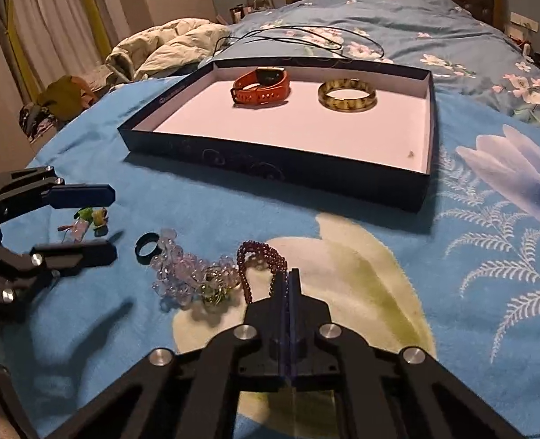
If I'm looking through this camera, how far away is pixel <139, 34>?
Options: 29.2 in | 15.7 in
29.2 in
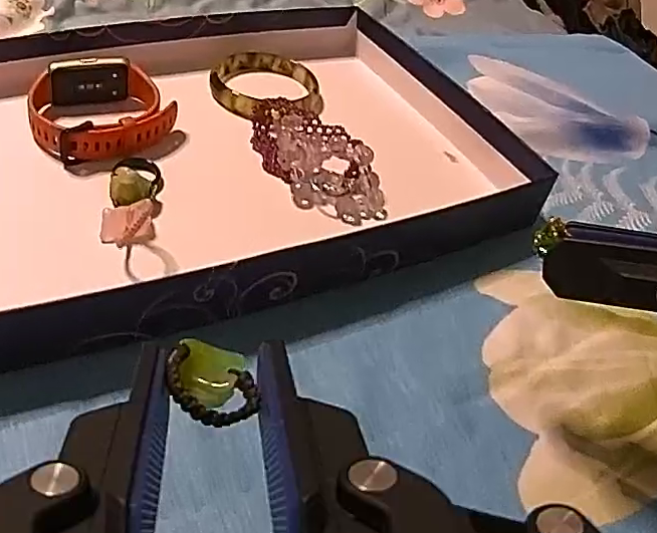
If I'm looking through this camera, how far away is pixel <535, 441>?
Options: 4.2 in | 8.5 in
8.5 in
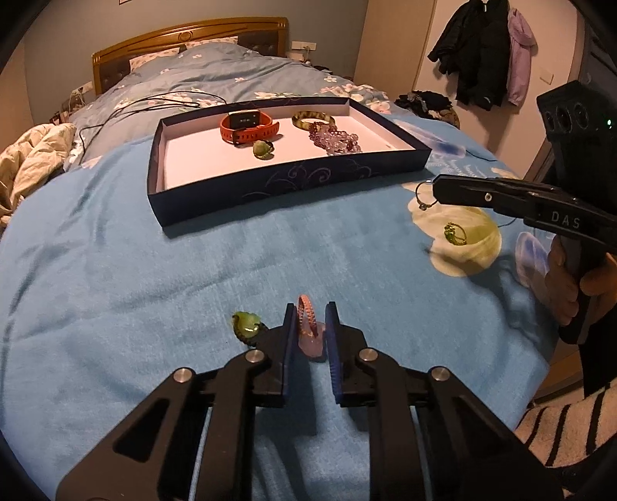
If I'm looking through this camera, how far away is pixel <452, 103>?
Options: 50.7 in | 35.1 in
50.7 in
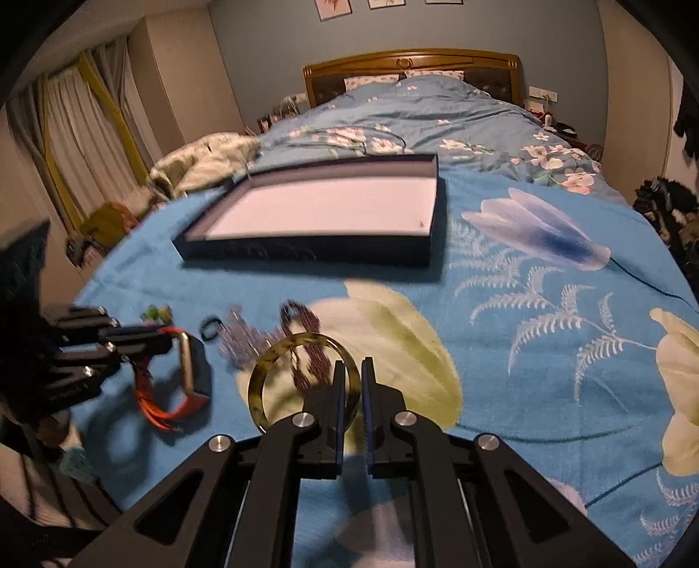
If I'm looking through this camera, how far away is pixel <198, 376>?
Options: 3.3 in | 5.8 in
5.8 in
